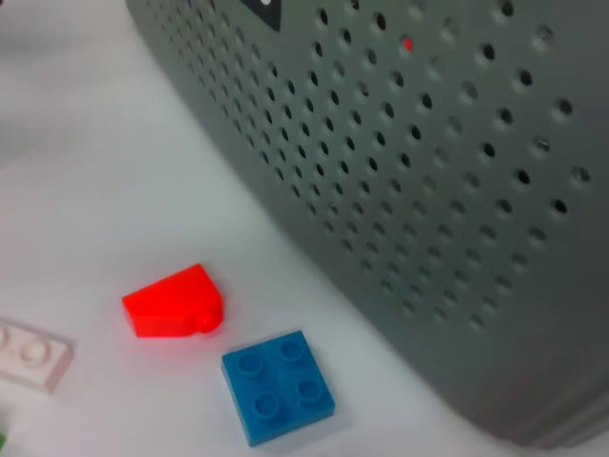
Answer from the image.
| d(the point at (78, 76), the point at (87, 419)) (centimetres) | 17.8 |
| the point at (155, 290) → the point at (177, 108) length (centimetres) | 11.5 |
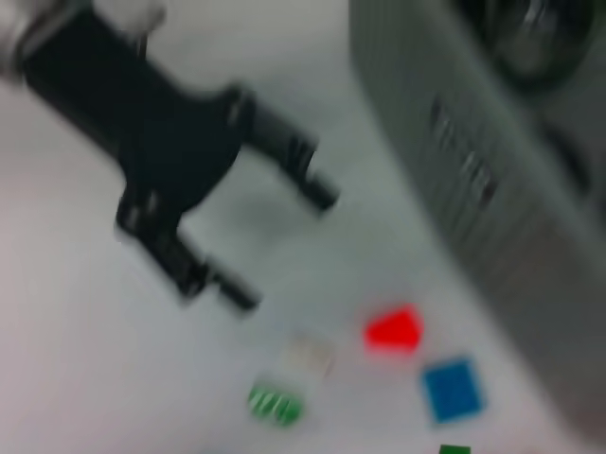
| d(the point at (549, 292), the point at (86, 318)) (centimetres) | 27.5 |
| the point at (67, 243) → the point at (316, 35) length (centimetres) | 23.2 |
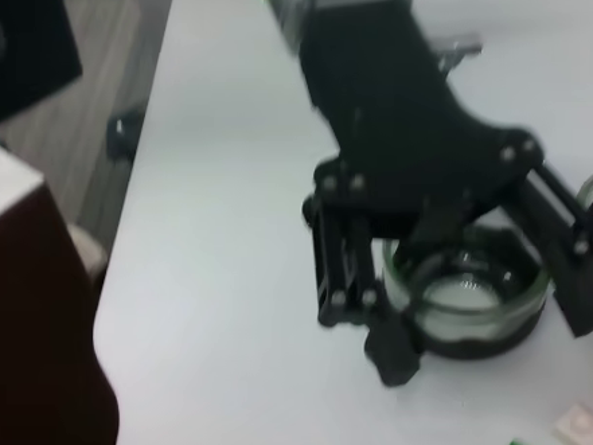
| d(the point at (131, 358), the point at (328, 174)) (centimetres) | 16.9 |
| the point at (379, 383) → the point at (456, 436) length (centimetres) | 4.1 |
